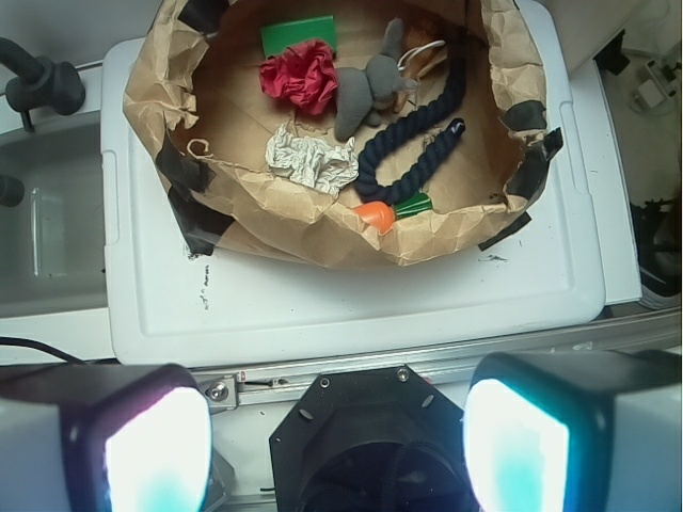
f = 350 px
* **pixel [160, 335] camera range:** 31.9 cm.
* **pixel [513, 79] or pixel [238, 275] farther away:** Pixel [238, 275].
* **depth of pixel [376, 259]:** 21.7 cm.
